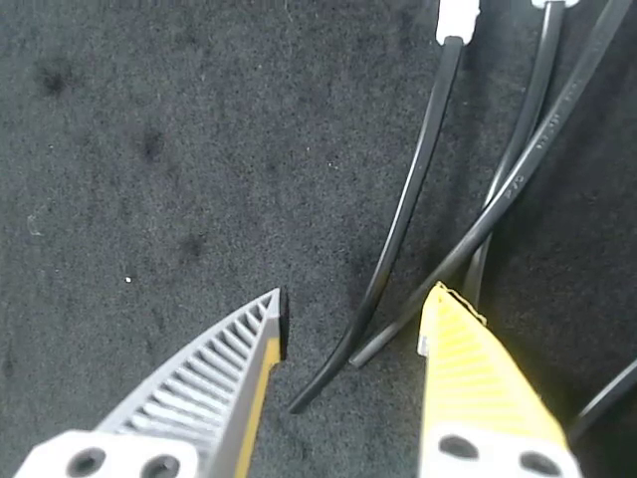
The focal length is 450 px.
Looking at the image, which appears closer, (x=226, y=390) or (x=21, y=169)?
(x=226, y=390)

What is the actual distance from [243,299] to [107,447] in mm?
86

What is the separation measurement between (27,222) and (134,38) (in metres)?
0.091

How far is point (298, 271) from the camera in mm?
152

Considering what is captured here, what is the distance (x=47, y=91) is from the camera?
7.78 inches

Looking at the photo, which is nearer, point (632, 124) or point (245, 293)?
point (632, 124)

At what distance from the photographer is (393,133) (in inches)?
5.66

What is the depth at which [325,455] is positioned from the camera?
0.144 metres

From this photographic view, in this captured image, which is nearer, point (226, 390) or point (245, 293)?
point (226, 390)

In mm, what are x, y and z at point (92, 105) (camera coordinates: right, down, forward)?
(-89, -53, 188)

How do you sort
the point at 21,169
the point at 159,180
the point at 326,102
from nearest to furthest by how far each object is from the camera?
the point at 326,102
the point at 159,180
the point at 21,169

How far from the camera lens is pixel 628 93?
0.402 feet

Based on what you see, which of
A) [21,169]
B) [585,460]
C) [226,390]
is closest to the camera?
[226,390]

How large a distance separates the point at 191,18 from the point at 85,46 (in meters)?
0.053

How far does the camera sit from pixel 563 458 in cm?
7.1

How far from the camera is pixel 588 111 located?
4.94 inches

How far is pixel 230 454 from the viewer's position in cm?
8.2

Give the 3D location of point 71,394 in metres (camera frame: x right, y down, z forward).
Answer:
(-0.094, 0.064, 0.181)

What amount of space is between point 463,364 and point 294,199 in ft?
0.260

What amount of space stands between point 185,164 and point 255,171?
0.096 ft

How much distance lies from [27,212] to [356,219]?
0.146 m

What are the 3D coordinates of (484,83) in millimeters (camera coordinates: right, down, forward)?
(53, -45, 136)

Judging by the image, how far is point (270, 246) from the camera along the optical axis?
0.155 metres
